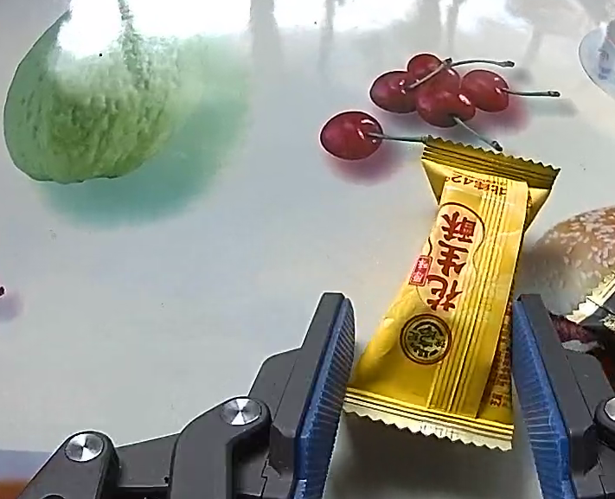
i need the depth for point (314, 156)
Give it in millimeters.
~154 millimeters
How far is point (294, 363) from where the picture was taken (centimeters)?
~9.8 centimeters
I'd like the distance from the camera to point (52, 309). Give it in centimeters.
~13.2 centimeters
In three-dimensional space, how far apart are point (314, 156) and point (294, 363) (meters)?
~0.074 meters
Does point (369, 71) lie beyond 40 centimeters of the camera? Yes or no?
No
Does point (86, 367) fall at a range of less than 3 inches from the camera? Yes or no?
No
